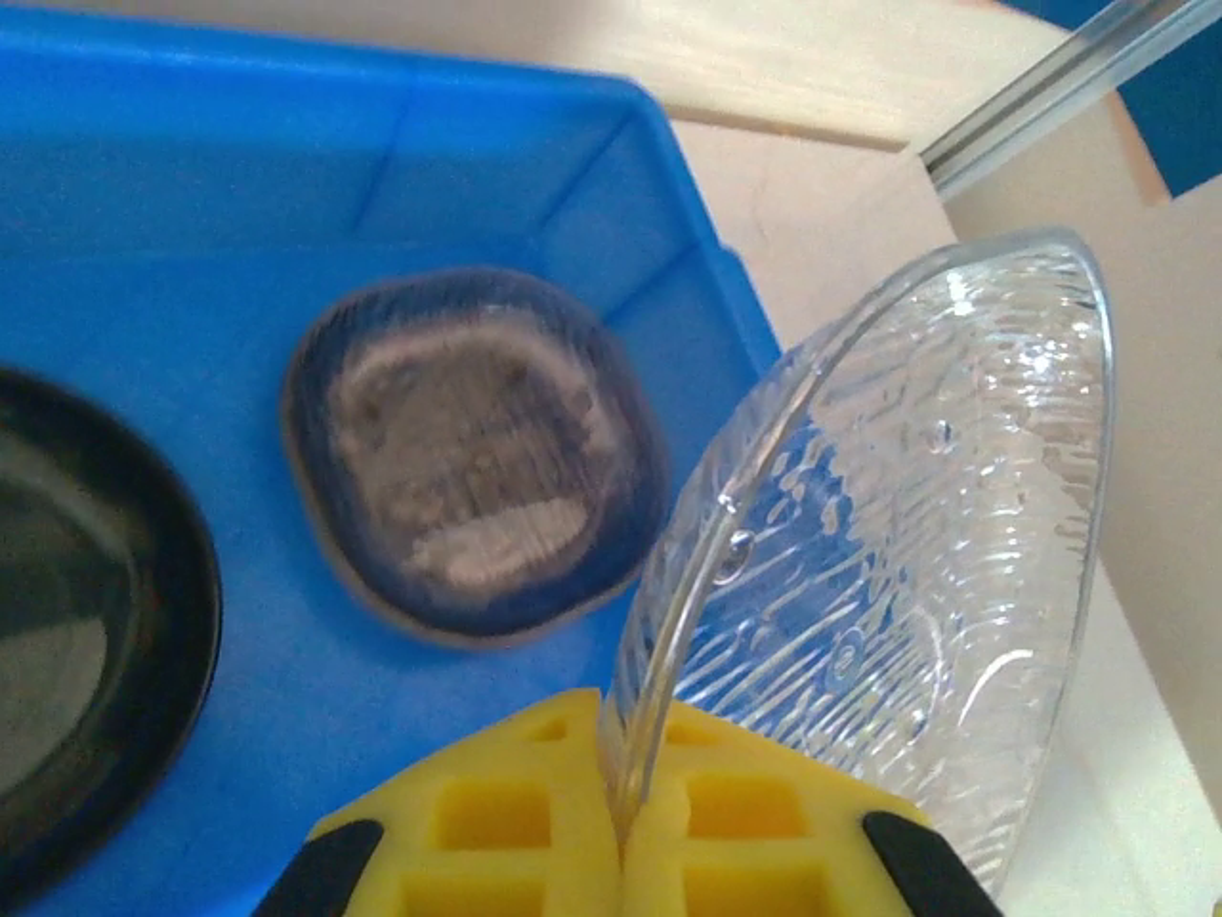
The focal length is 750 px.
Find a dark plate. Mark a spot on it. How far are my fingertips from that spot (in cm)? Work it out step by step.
Where the fingertips would meet: at (624, 737), depth ≈ 9.4 cm
Dark plate: at (470, 449), depth ≈ 29.1 cm
Ahead = object depth - fingertip depth = 29.1 - 9.4 = 19.7 cm
Right of the fingertips ≈ -5.6 cm
Down from the fingertips ≈ -3.8 cm
Straight-line distance = sqrt(ahead^2 + right^2 + down^2) = sqrt(19.7^2 + (-5.6)^2 + (-3.8)^2) = 20.8 cm
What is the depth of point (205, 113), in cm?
21.4
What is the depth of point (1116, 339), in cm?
59.1
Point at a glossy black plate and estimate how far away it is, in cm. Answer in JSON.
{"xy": [79, 631], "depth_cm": 20.6}
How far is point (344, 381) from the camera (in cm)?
26.6
